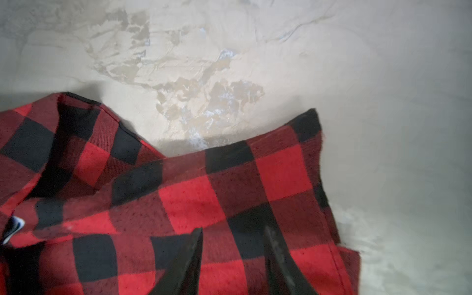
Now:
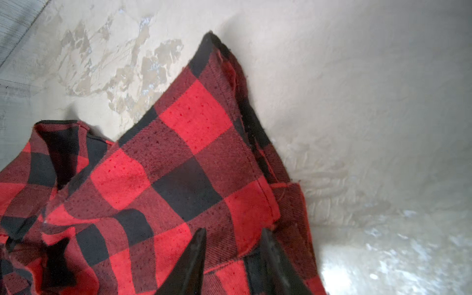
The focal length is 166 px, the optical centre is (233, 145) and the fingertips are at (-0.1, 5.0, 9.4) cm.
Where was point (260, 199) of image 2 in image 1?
[328, 262]
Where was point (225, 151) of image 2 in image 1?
[300, 208]
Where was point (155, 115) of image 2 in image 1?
[252, 157]
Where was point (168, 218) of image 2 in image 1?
[222, 251]
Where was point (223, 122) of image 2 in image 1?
[304, 183]
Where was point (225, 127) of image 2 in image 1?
[304, 188]
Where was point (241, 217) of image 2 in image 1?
[306, 273]
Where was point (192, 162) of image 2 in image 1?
[266, 208]
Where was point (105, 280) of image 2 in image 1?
out of view
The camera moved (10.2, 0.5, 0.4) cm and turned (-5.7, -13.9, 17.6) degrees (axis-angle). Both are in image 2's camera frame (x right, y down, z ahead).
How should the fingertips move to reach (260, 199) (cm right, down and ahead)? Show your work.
Same point in image 1: (328, 262)
Lens distortion: small
Corrected for the turn = (328, 262) rotated by (5.7, 13.9, -17.6) degrees = (419, 216)
Disparity in x = 419 - 260 = 159 px
Pixels from centre = 419 - 233 = 186 px
Depth = (focal length · move right - pixels from centre · move ahead) / disparity = (166 · 10.2 - 186 · 0.4) / 159 = (1693.2 - 74.4) / 159 = 1618.8 / 159 = 10.2 cm
Right of the camera ≈ 1.7 cm
Down from the camera ≈ 3.1 cm
From the fingertips = (right, down, depth) - fingertips = (1.7, 3.1, 10.2) - (-0.1, 5.0, 9.4) = (1.8, -1.9, 0.8) cm
Is that point where the fingertips would close? no
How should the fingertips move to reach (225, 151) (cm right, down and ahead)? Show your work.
Same point in image 1: (300, 208)
Lens distortion: small
Corrected for the turn = (300, 208) rotated by (5.7, 13.9, -17.6) degrees = (366, 166)
Disparity in x = 366 - 225 = 141 px
Pixels from centre = 366 - 233 = 133 px
Depth = (focal length · move right - pixels from centre · move ahead) / disparity = (166 · 10.2 - 133 · 0.4) / 141 = (1693.2 - 53.2) / 141 = 1640 / 141 = 11.6 cm
Right of the camera = (x - centre x) · depth / focal length = (225 - 233) · 11.6 / 166 = -0.6 cm
Down from the camera = (y - centre y) · depth / focal length = (151 - 145) · 11.6 / 166 = 0.4 cm
From the fingertips = (right, down, depth) - fingertips = (-0.6, 0.4, 11.6) - (-0.1, 5.0, 9.4) = (-0.5, -4.6, 2.2) cm
Is that point where the fingertips would close? no
